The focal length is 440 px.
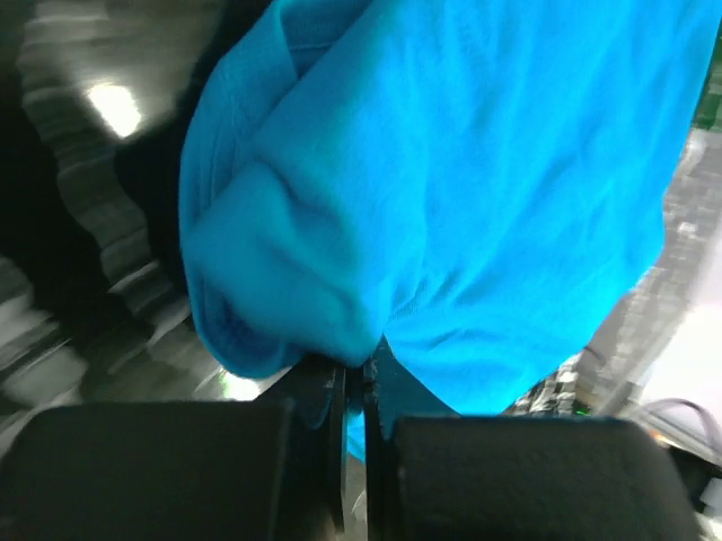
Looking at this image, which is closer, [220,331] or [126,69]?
[126,69]

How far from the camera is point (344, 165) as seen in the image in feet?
0.32

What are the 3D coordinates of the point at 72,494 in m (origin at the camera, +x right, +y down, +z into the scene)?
(-0.020, 0.015, 0.029)

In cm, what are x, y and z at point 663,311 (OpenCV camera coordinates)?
(41.6, 5.1, 60.1)

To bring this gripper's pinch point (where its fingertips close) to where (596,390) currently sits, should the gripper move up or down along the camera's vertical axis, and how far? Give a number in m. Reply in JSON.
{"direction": "down", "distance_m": 0.119}

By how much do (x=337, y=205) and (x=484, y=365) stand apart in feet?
0.37

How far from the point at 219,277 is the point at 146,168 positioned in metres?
0.03

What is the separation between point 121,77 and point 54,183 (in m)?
0.02

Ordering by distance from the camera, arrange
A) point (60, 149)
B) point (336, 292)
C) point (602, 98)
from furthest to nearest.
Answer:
point (602, 98) → point (336, 292) → point (60, 149)

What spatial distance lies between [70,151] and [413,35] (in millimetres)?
80

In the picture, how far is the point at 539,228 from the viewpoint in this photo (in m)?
0.17

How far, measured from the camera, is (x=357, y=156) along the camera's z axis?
0.10 metres

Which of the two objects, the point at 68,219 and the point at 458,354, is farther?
the point at 458,354

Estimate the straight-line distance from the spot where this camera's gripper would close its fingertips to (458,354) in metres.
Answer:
0.05

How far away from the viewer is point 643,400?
0.78 meters

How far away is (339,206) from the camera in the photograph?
100mm

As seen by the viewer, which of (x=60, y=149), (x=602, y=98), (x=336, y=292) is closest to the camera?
(x=60, y=149)

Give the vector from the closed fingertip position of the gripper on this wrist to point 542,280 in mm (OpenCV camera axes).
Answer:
(75, -17, 30)

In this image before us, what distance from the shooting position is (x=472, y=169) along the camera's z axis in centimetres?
13.9

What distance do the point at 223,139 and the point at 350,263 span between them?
0.130 ft

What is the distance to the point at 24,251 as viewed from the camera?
0.277 ft

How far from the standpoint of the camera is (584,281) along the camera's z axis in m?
0.20

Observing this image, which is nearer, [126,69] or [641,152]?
[126,69]

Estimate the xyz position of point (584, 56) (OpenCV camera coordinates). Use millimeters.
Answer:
(77, -76, 151)

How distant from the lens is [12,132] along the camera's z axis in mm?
76

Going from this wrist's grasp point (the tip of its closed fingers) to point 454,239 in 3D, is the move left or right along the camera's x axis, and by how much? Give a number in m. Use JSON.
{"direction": "right", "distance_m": 0.032}
